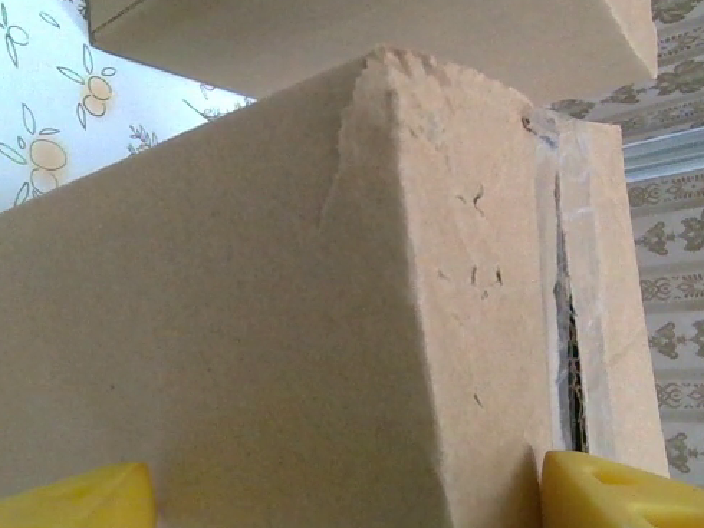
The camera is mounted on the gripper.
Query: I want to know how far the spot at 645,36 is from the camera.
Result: 11.2 in.
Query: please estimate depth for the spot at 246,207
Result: 3.1 in.
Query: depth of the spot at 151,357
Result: 3.7 in.
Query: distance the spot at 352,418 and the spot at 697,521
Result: 1.8 in.
